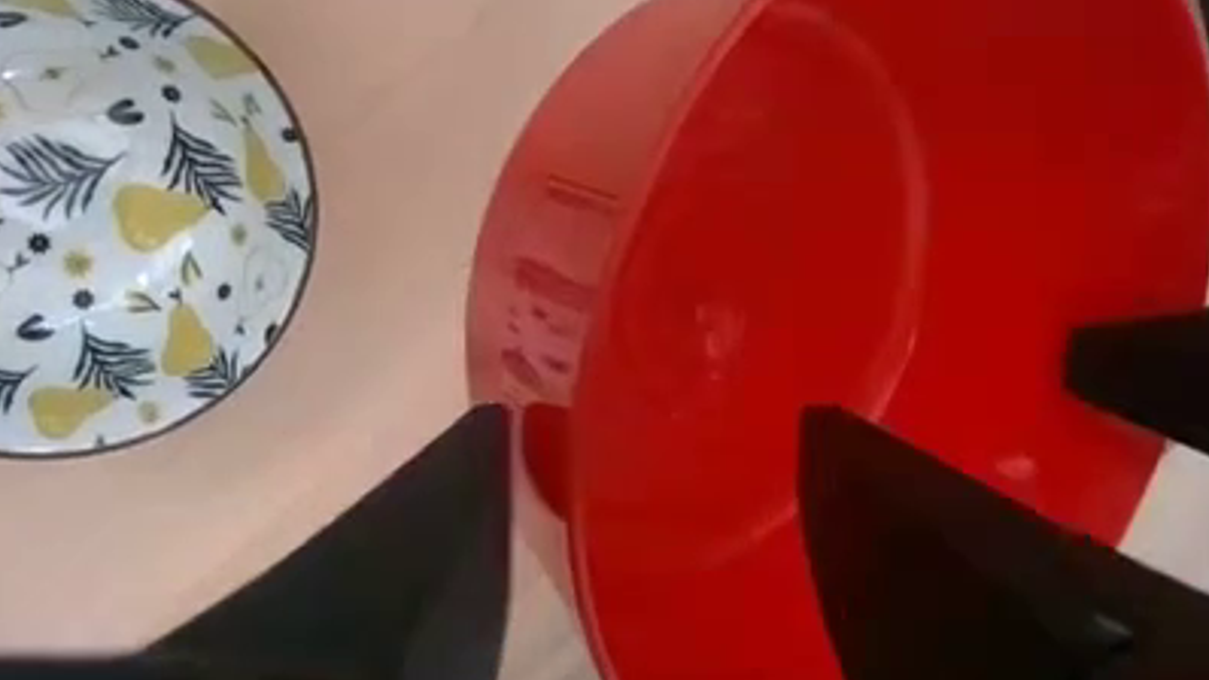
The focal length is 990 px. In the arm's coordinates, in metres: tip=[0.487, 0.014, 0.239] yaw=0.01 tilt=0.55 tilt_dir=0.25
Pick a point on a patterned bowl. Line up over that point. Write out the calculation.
Patterned bowl: pixel (25, 168)
Where the gripper would land: (221, 218)
Error right in the picture ~ -0.046 m
Error up in the picture ~ 0.014 m
Picture right, in the arm's axes = (cos(yaw), sin(yaw)) = (cos(0.01), sin(0.01)) = (1.000, 0.010)
Picture up, in the arm's axes = (-sin(yaw), cos(yaw)) = (-0.010, 1.000)
Move = error right * picture right + error up * picture up = -0.046 * (1.000, 0.010) + 0.014 * (-0.010, 1.000) = (-0.046, 0.014) m
Target = tip + move = (0.487, 0.014) + (-0.046, 0.014) = (0.441, 0.028) m
Distance to move = sqrt((-0.046)**2 + 0.014**2) = 0.048 m
Lined up before the move (within 0.02 m)? 0.048 >= 0.02, so no
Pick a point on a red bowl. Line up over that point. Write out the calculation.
Red bowl: pixel (864, 168)
Where the gripper would land: (221, 218)
Error right in the picture ~ 0.071 m
Error up in the picture ~ 0.025 m
Picture right, in the arm's axes = (cos(yaw), sin(yaw)) = (cos(0.01), sin(0.01)) = (1.000, 0.010)
Picture up, in the arm's axes = (-sin(yaw), cos(yaw)) = (-0.010, 1.000)
Move = error right * picture right + error up * picture up = 0.071 * (1.000, 0.010) + 0.025 * (-0.010, 1.000) = (0.071, 0.026) m
Target = tip + move = (0.487, 0.014) + (0.071, 0.026) = (0.558, 0.040) m
Distance to move = sqrt(0.071**2 + 0.026**2) = 0.076 m
Lined up before the move (within 0.02 m)? 0.076 >= 0.02, so no
